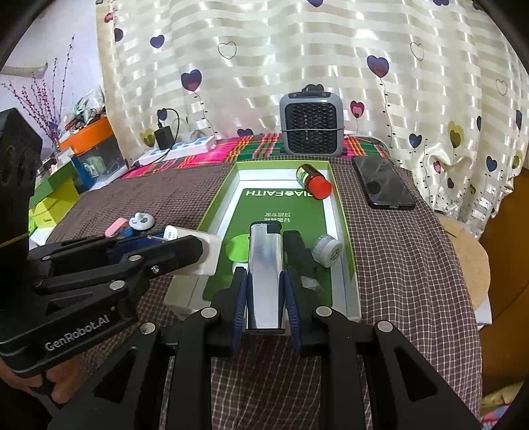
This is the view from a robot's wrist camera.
**Question:** Set the gripper width for the red cap near (320,187): how wide is it, in m? Number only.
**Answer:** 0.032

**Question:** How far is the red cap near (320,187) from me, looking through this camera, in m? Number only.
**Answer:** 0.252

